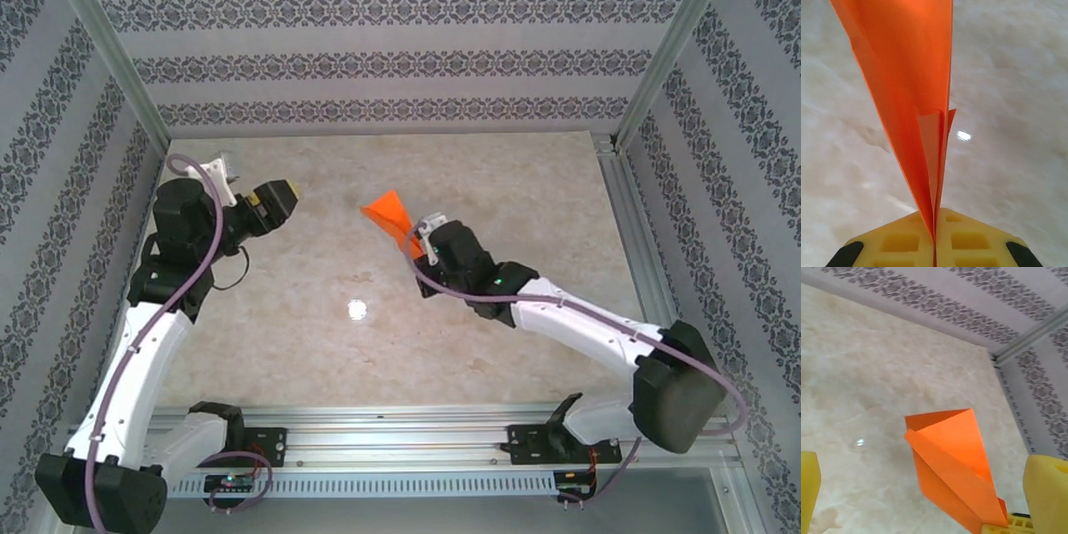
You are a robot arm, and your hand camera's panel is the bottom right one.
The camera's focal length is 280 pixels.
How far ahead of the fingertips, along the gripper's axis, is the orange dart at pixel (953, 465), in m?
0.14

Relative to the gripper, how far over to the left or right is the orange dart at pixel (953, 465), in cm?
right 3

